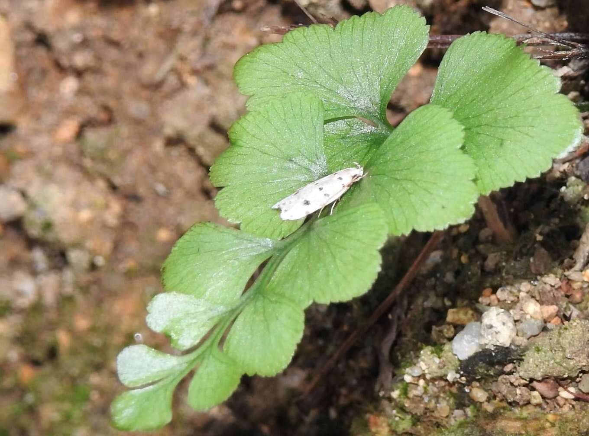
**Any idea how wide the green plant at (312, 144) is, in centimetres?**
Something like 2.7 centimetres.

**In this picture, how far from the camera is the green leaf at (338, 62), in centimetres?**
About 10.1 centimetres.

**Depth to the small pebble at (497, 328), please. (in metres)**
I'd estimate 0.104 metres.

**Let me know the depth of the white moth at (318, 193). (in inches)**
Looks like 3.9 inches.

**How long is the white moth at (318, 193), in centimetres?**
Probably 1.1 centimetres.

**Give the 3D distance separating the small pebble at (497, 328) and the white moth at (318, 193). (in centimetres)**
Close to 2.8 centimetres.

